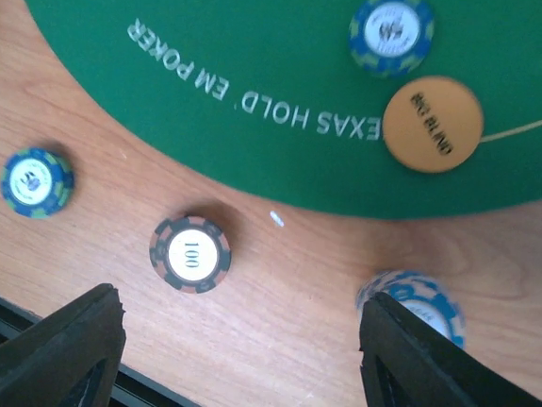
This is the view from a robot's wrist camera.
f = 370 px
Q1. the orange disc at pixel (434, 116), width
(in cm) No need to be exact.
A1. 5

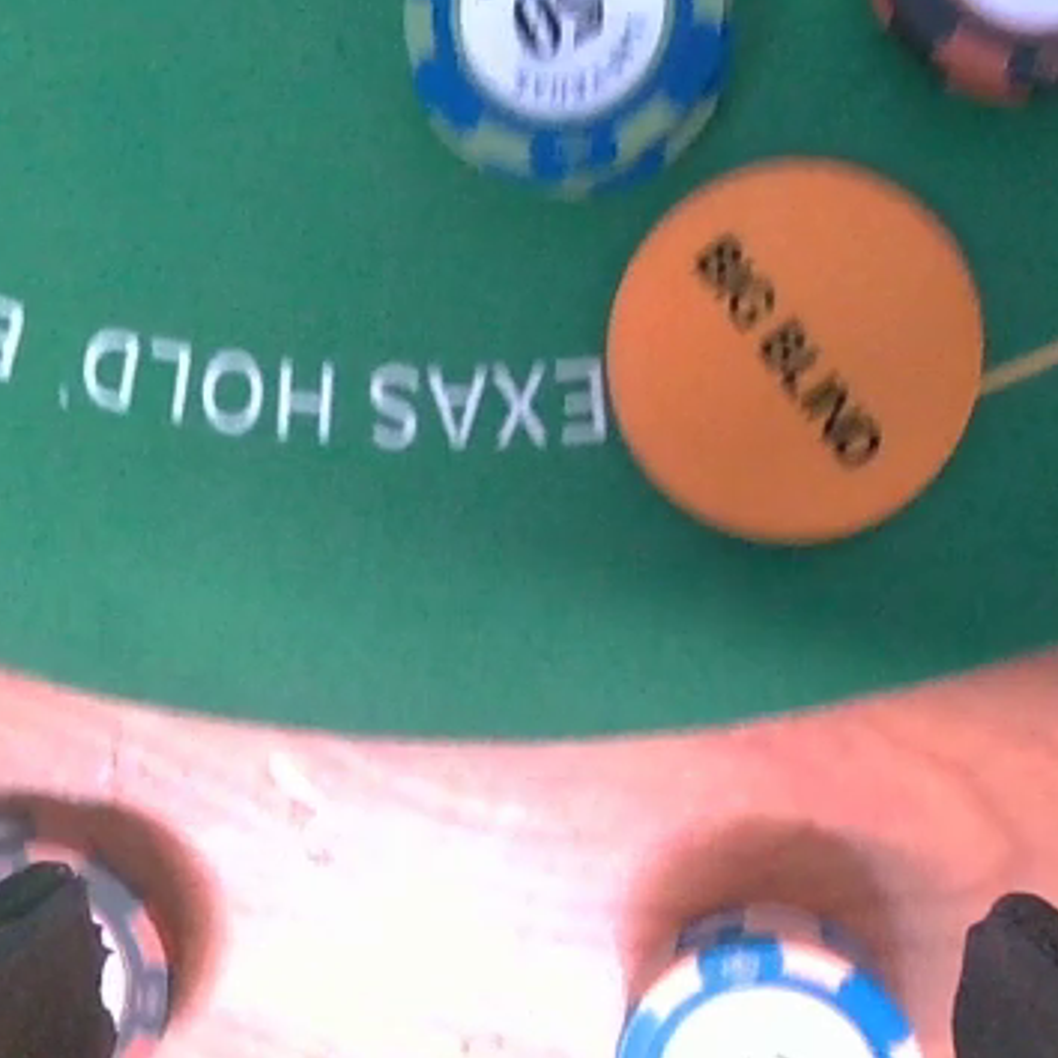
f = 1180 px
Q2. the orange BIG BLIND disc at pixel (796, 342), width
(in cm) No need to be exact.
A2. 5

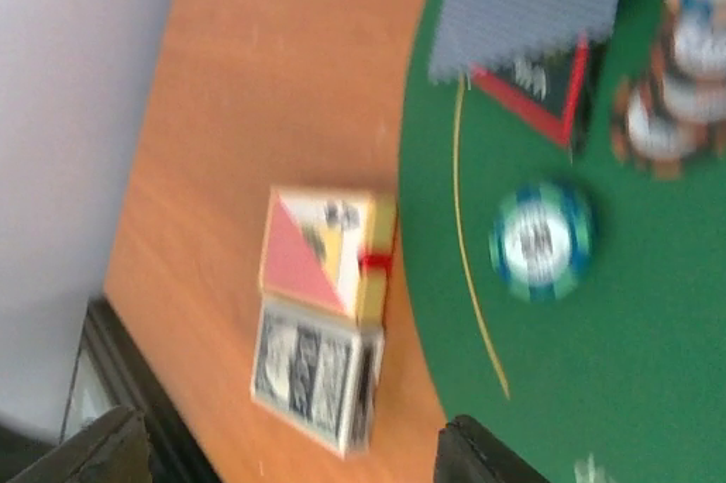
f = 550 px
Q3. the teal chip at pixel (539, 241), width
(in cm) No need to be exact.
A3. 4

